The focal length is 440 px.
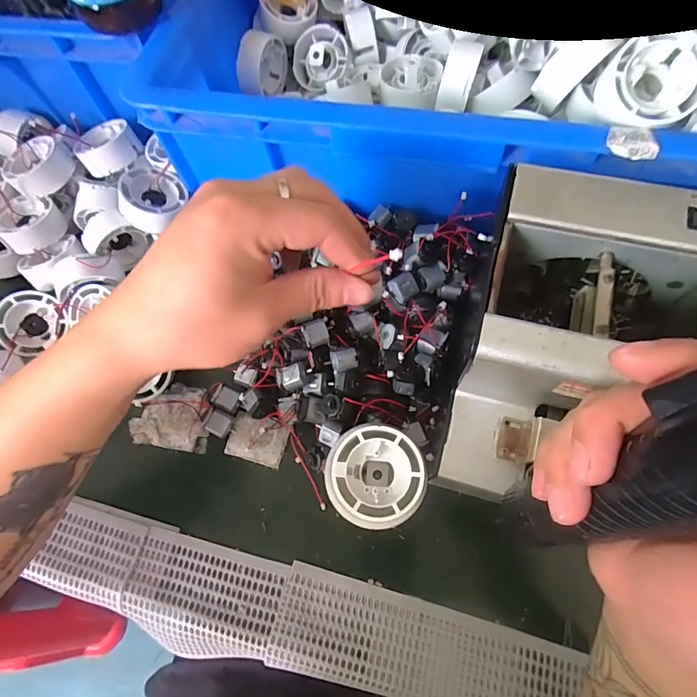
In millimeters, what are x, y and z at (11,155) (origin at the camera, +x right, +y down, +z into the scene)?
(-306, -175, 396)

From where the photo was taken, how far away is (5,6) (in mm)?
548

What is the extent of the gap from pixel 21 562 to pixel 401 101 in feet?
1.368

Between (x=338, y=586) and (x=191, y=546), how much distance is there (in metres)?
0.116

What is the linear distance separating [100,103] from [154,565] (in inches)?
16.03

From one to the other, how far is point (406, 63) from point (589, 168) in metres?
0.181

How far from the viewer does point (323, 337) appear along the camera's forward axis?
326mm

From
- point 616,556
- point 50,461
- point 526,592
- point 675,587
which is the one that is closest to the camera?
point 675,587

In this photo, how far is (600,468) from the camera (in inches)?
5.89

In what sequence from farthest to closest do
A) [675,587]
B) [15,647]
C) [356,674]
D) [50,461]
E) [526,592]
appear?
[15,647]
[526,592]
[356,674]
[50,461]
[675,587]

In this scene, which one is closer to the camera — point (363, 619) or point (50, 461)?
point (50, 461)

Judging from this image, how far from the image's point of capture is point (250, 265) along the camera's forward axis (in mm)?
188

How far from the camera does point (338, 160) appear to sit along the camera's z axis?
1.139ft

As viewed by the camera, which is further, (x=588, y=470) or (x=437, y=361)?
(x=437, y=361)

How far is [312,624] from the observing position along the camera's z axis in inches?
12.19

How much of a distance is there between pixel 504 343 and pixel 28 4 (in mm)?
702

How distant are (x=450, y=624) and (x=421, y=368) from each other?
17.8cm

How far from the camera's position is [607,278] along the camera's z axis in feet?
0.779

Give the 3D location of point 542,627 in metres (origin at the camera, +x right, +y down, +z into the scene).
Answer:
(0.156, 0.225, 0.351)

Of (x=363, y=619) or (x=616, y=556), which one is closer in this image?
(x=616, y=556)

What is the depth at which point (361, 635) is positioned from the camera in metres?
0.306

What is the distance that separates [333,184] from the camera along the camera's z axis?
0.361 meters

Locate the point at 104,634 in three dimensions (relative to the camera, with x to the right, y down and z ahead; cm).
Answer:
(-51.5, 60.5, 92.1)
